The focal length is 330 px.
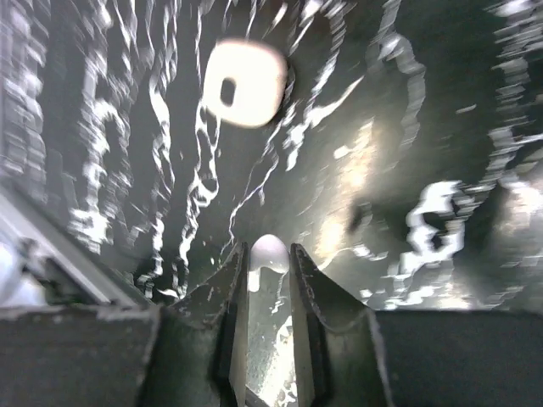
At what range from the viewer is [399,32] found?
0.540 ft

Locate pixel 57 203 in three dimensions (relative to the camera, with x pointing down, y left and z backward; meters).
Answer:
(-0.005, 0.258, -0.390)

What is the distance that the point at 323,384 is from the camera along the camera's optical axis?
0.207 feet

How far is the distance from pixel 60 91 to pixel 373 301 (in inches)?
14.65

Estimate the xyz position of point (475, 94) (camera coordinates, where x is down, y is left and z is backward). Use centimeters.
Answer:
(-5.2, -9.2, -15.1)

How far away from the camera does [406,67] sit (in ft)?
0.541

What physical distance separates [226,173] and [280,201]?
0.049m

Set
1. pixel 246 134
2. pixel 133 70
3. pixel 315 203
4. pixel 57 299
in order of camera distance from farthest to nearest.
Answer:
1. pixel 57 299
2. pixel 133 70
3. pixel 246 134
4. pixel 315 203

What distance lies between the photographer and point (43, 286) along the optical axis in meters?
0.414

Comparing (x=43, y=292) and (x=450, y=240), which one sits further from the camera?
(x=43, y=292)

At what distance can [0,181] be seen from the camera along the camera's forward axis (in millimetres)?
481

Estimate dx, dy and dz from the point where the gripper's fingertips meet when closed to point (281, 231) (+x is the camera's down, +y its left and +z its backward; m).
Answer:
(-0.003, -0.006, -0.071)

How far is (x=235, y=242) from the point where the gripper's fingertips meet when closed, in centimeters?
9.9

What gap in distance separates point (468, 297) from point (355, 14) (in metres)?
0.157

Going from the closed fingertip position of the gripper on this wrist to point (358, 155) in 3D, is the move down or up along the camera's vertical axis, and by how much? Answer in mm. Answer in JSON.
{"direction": "up", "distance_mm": 48}

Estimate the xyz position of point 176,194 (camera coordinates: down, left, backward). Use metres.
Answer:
(-0.010, 0.081, -0.272)

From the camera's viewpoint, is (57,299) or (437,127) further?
(57,299)

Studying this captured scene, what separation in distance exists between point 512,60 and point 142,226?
288 millimetres

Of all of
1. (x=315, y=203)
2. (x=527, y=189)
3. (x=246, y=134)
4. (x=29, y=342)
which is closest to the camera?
(x=29, y=342)

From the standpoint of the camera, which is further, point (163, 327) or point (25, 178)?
point (25, 178)

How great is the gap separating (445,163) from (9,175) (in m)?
0.542

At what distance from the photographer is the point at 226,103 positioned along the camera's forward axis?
0.201 meters

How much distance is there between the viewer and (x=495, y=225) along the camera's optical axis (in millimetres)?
154

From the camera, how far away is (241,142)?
22.8 centimetres

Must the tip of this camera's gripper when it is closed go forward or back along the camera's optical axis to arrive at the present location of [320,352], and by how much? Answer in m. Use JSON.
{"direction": "back", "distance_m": 0.086}

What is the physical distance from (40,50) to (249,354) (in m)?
0.388

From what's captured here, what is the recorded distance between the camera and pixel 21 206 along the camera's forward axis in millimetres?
451
